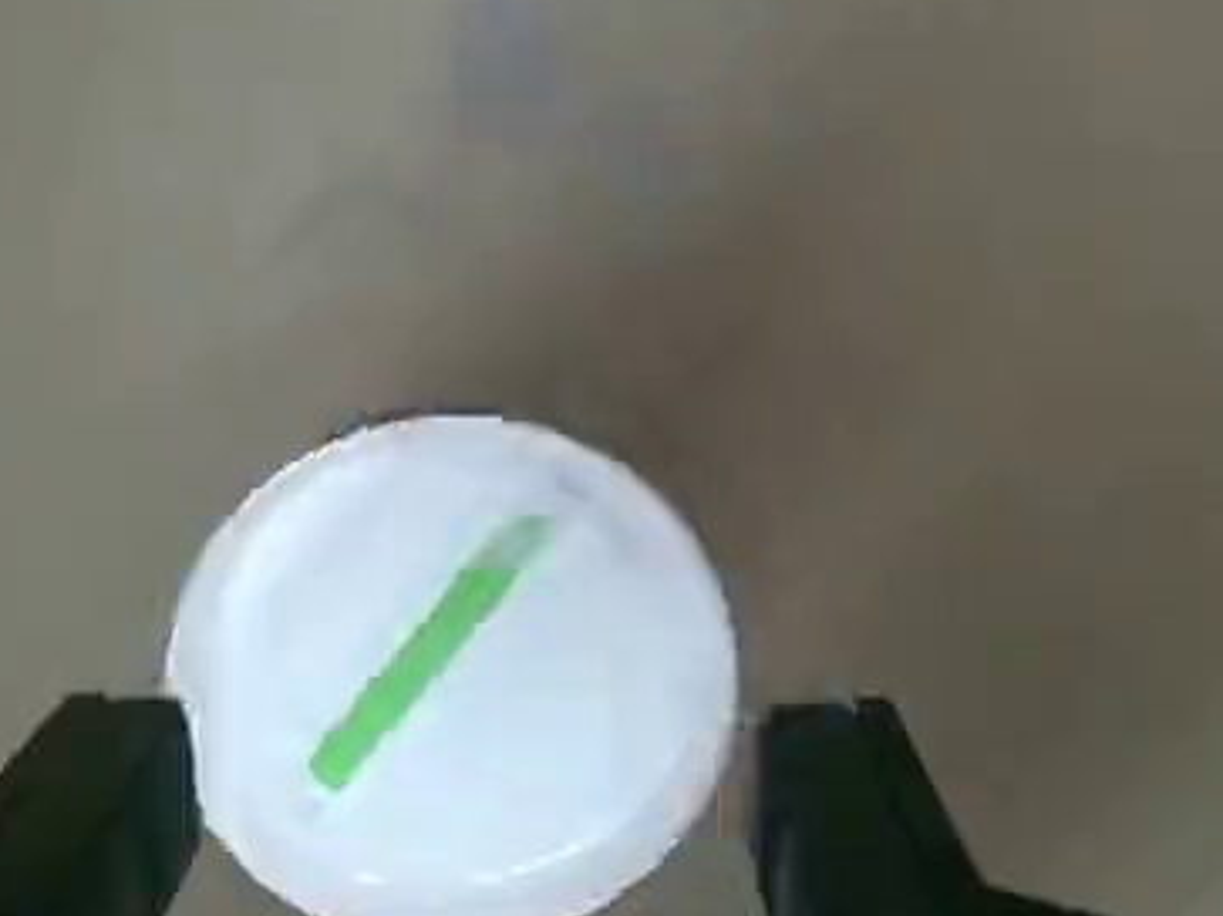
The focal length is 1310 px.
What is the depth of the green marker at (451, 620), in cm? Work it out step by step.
Actual size: about 11.6 cm
Endpoints: (319, 783), (536, 517)
Size in the image = sqrt((536 - 319)^2 + (783 - 517)^2) = 343 px
Depth = focal length * actual size / size in the image = 1310 * 11.6 / 343 = 44.3 cm
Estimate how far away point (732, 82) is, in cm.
42.5
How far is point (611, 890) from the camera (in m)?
0.441
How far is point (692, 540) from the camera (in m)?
0.436
